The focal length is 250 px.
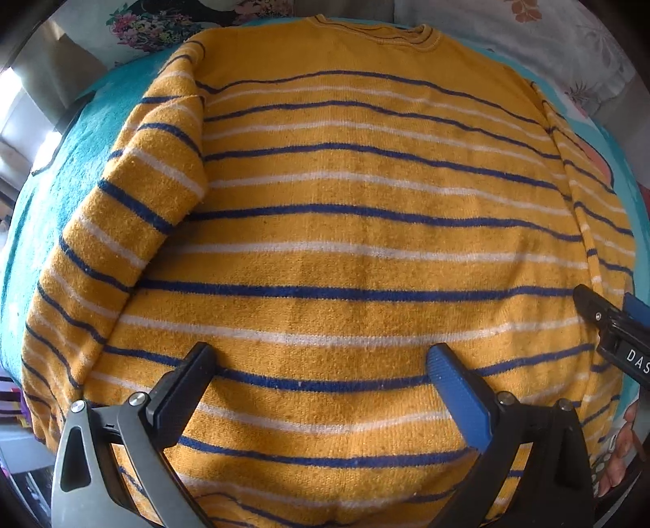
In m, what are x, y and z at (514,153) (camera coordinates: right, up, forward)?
(0.147, 0.090, 0.133)

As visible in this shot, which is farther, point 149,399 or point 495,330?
point 495,330

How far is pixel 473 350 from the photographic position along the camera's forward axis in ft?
0.334

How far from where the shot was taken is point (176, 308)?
105mm

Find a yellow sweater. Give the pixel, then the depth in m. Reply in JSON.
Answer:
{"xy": [345, 227], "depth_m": 0.114}

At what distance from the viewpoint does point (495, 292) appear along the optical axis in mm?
109

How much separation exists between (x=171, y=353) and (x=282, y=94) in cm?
17.6

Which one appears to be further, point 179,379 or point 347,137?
point 347,137

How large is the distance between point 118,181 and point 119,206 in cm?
1.2

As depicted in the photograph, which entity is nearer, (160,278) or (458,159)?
(160,278)

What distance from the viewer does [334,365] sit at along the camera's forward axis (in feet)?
0.324

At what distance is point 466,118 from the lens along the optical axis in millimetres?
140

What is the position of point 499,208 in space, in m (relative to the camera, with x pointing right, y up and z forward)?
(0.108, 0.038, 0.121)

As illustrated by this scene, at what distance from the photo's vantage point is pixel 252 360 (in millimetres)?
102

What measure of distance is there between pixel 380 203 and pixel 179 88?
0.480ft

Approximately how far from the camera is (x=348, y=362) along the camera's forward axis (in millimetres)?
99

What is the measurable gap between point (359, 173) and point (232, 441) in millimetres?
146

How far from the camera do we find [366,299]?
0.107 m
